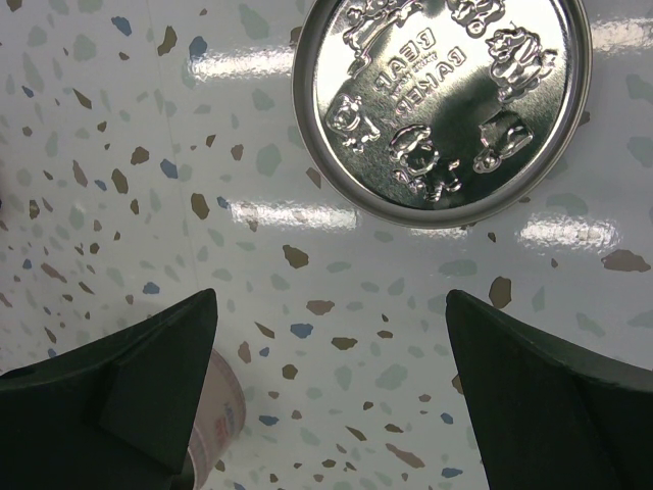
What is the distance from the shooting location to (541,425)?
0.082m

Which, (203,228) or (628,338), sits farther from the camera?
(203,228)

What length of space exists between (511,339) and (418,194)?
136 mm

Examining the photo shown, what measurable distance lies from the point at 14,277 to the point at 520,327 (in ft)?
1.510

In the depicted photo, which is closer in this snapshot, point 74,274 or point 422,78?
point 422,78

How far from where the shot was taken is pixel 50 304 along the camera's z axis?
384 millimetres

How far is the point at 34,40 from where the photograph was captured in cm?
27.7

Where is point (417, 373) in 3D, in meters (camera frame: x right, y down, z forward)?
(0.055, 0.081, 0.267)

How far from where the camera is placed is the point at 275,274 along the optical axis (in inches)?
10.94

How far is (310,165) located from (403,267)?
0.083 meters

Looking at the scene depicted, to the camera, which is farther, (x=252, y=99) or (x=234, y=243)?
(x=234, y=243)

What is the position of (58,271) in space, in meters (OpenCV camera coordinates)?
(-0.251, 0.018, 0.361)

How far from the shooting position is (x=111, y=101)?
27.3 centimetres

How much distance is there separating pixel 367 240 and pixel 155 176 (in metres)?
0.159

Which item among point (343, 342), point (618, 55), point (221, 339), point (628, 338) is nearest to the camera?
point (618, 55)

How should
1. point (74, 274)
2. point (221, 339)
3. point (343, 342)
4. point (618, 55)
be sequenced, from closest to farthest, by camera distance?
point (618, 55)
point (343, 342)
point (221, 339)
point (74, 274)

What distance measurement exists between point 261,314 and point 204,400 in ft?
0.261

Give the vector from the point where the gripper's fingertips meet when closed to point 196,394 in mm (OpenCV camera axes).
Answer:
(-43, 28, -22)

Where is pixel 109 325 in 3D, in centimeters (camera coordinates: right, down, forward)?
(-20.5, 6.7, 36.4)

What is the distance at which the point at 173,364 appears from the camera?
10.9 centimetres

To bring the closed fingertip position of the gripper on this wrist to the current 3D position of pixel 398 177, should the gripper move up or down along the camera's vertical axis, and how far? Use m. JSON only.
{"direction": "up", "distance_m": 0.059}

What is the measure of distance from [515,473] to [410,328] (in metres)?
0.164

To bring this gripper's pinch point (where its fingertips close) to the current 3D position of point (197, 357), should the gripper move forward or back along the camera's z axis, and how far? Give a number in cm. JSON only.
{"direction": "back", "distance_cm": 2.1}

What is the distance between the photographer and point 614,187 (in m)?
0.190

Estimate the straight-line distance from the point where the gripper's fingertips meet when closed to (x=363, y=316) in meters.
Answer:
0.121

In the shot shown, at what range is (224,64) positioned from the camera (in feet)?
0.772

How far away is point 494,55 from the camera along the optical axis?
0.609 feet
